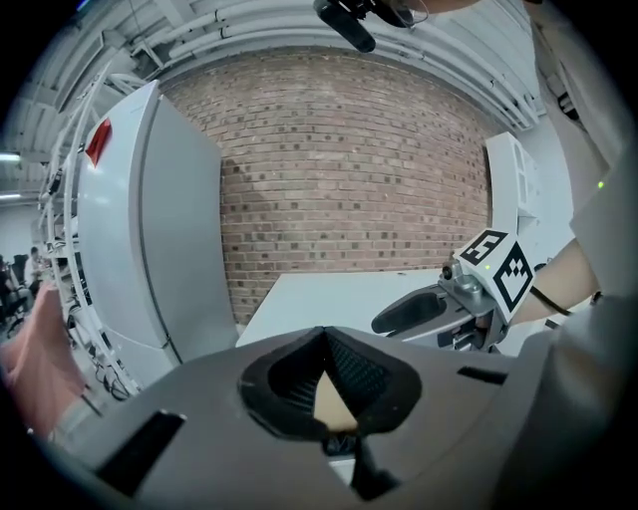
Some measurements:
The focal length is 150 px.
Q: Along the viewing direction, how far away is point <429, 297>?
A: 17.2 centimetres
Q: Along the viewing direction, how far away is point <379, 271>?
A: 94.5 centimetres
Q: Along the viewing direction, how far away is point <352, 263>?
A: 92.1 centimetres
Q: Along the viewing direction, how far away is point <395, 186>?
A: 85.1 centimetres
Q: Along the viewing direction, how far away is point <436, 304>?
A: 16.2 centimetres
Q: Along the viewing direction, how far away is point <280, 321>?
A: 45.2 centimetres
